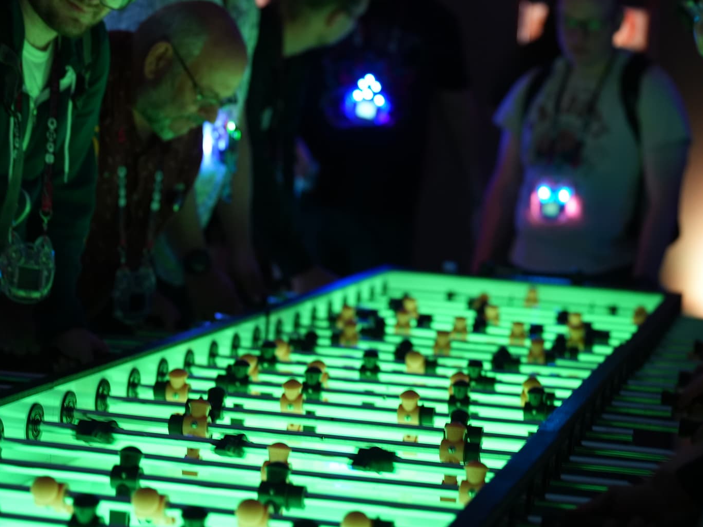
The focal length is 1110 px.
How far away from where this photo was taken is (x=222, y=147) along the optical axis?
3.72 m

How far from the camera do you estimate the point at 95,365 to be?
2093mm

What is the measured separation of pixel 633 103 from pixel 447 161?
115 inches

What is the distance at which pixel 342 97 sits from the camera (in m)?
5.12

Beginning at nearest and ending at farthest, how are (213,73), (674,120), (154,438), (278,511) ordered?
(278,511)
(154,438)
(213,73)
(674,120)

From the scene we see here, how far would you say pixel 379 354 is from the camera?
8.93 feet

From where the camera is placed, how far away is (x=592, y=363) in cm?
273

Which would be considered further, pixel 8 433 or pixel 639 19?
pixel 639 19

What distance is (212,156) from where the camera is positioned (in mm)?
3699

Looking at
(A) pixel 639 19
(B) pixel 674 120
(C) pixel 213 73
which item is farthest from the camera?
(A) pixel 639 19

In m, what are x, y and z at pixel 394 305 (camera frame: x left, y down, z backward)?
(-0.13, 0.13, -3.46)

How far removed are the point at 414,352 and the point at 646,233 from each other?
6.91ft

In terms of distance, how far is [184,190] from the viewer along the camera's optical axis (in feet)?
10.9

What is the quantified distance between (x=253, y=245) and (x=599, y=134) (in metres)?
1.51

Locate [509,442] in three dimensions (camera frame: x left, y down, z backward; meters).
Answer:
(-0.28, 0.32, -1.98)

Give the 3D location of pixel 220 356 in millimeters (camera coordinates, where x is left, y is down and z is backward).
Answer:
(304, 216, -2591)

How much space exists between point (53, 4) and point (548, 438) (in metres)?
1.36

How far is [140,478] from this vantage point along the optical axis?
1.62 m

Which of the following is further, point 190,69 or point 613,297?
point 613,297

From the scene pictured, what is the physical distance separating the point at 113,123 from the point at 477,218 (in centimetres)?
252

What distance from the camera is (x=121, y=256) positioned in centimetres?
310

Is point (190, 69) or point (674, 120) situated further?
point (674, 120)

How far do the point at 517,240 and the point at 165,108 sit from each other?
2.20 metres
